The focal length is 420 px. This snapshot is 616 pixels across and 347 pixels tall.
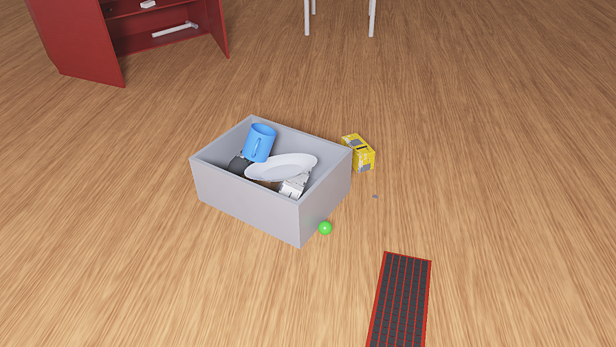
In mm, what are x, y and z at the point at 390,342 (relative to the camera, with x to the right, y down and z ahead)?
(187, 385, 947)

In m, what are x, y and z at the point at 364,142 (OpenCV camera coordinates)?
(0.200, -0.108, 1.468)

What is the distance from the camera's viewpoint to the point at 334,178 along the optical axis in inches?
48.48

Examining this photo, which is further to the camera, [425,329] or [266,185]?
[266,185]

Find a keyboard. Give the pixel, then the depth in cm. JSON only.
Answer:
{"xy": [400, 302], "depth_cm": 103.1}

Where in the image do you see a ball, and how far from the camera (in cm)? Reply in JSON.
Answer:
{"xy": [325, 227], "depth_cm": 120.3}

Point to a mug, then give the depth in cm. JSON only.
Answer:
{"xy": [258, 142], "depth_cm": 123.9}

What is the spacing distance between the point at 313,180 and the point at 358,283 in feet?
1.433

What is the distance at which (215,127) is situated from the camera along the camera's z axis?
67.07 inches

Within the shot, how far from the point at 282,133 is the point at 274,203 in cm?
33.7

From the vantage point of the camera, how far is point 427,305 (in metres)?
1.025

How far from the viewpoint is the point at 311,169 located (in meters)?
1.363

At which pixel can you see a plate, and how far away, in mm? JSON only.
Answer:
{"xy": [281, 167], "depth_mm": 1326}

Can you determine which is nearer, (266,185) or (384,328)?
(384,328)

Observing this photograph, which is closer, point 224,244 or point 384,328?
point 384,328

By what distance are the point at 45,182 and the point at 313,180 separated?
3.075ft

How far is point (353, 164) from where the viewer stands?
4.808 feet

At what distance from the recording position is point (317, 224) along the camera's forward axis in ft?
4.057

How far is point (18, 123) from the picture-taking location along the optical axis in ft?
5.768

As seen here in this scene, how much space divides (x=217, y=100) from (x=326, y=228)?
0.954m

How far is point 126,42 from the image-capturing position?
2.431 m
